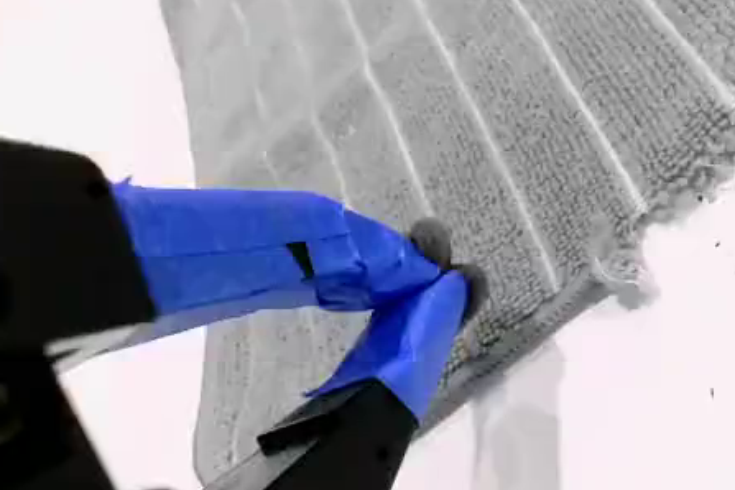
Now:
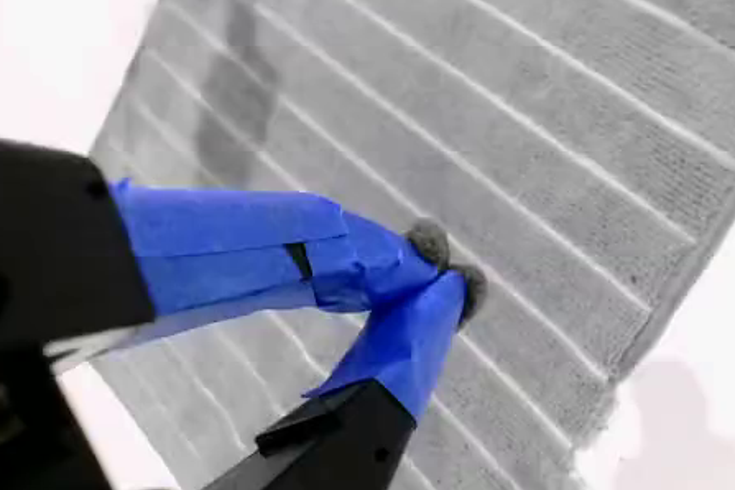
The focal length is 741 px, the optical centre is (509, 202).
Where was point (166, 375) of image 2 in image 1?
[213, 89]
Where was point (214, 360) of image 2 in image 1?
[261, 73]
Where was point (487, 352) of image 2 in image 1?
[571, 67]
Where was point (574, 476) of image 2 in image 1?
[638, 254]
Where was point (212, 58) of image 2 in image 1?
out of view
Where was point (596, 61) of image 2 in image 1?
out of view
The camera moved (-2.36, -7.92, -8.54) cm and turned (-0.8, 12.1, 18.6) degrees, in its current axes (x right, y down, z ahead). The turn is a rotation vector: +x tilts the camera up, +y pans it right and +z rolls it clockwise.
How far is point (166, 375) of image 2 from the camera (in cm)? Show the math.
In image 1: (213, 89)
Lens distortion: small
Without the rotation = (213, 89) rotated by (0.8, -12.1, -18.6) degrees = (-13, 204)
Shift in x = -13 − 166 = -179 px
Pixels from centre = -13 − 509 = -522 px
Depth = (focal length × move right − pixels from centre × move ahead) ÷ shift = (741 × (-2.36) − (-522) × (-8.54)) ÷ (-179) = (-1748.76 − 4457.88) ÷ (-179) = -6206.64 ÷ (-179) = 34.7 cm
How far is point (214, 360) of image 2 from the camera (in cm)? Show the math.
In image 1: (261, 73)
Lens distortion: small
Without the rotation = (261, 73) rotated by (0.8, -12.1, -18.6) degrees = (38, 170)
Shift in y = 170 − 360 = -190 px
Pixels from centre = 170 − 202 = -32 px
Depth = (focal length × move down − pixels from centre × move ahead) ÷ shift = (741 × (-7.92) − (-32) × (-8.54)) ÷ (-190) = (-5868.72 − 273.28) ÷ (-190) = -6142 ÷ (-190) = 32.3 cm
